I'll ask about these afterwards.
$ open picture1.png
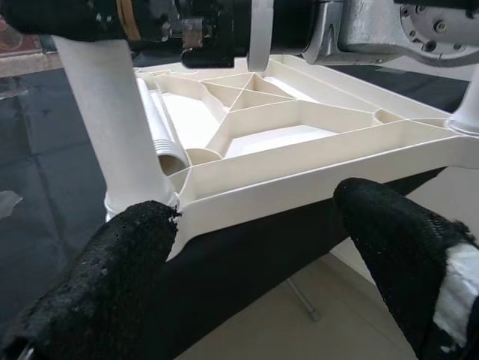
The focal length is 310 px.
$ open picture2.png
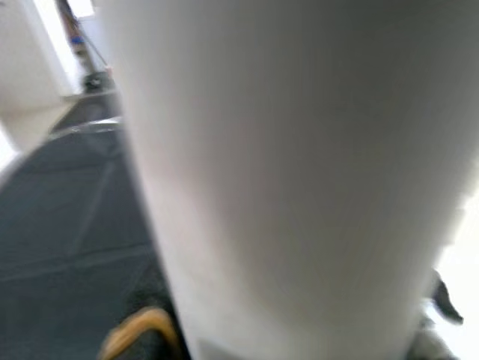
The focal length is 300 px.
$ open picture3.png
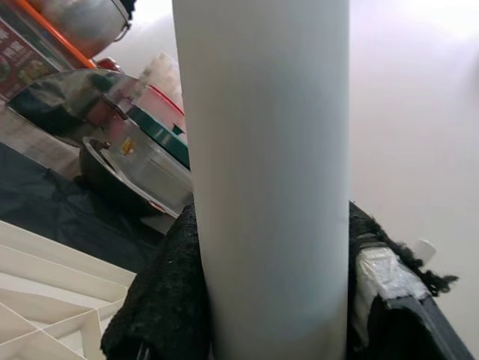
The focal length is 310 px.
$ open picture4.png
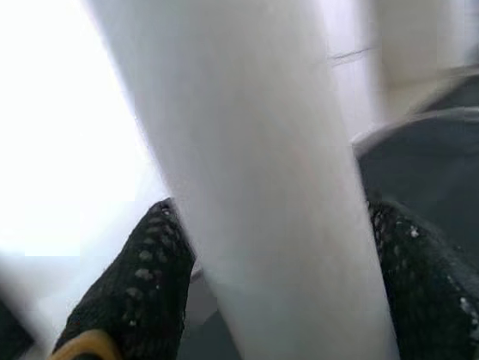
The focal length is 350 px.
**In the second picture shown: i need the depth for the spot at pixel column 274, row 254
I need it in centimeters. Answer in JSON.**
{"result_cm": 5.1}

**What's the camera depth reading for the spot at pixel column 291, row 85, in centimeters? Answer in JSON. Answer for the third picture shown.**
{"result_cm": 5.5}

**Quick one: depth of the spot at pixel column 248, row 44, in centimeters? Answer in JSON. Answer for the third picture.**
{"result_cm": 5.6}

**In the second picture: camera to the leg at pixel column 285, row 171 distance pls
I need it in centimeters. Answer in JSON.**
{"result_cm": 4.4}

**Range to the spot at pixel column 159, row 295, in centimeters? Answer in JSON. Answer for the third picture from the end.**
{"result_cm": 6.8}

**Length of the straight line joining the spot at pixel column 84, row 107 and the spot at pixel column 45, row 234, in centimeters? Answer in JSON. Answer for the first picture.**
{"result_cm": 15.7}

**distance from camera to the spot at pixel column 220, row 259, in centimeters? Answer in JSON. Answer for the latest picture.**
{"result_cm": 5.9}

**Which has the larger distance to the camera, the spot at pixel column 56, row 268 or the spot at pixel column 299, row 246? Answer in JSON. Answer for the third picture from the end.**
{"result": "spot at pixel column 56, row 268"}

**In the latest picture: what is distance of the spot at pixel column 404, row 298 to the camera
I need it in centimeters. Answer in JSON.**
{"result_cm": 6.4}

